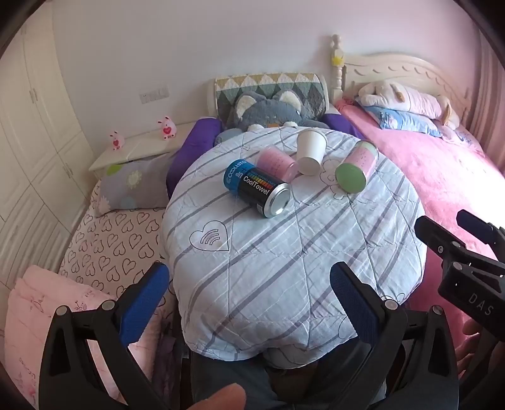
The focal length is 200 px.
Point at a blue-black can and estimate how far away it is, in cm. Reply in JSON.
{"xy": [249, 183], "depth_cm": 31.5}
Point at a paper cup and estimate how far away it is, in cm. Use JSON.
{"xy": [311, 141], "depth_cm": 38.9}
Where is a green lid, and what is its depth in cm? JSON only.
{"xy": [351, 180], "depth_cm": 33.1}
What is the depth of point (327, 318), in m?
0.207
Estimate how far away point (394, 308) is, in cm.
5.8
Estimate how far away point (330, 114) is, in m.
0.985
